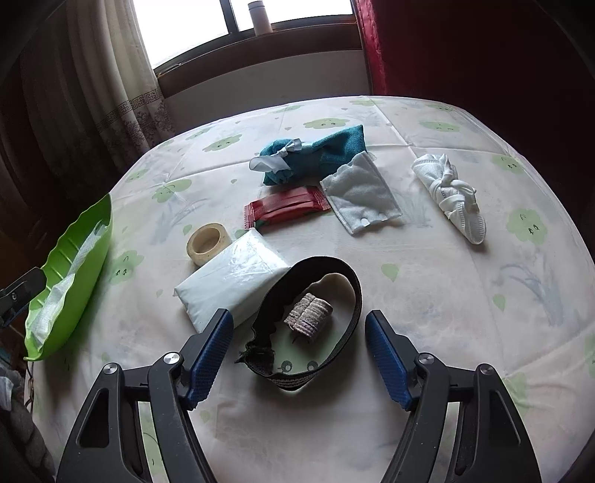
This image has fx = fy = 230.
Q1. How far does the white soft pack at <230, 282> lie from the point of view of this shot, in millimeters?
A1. 131 millimeters

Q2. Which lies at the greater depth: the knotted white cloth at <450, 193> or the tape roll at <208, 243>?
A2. the tape roll

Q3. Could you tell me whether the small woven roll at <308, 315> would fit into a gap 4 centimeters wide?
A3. yes

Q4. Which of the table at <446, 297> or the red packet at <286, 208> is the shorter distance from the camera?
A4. the table

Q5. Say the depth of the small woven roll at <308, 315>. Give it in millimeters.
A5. 115 millimeters

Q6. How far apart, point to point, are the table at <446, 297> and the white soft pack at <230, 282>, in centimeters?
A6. 13.3 centimeters

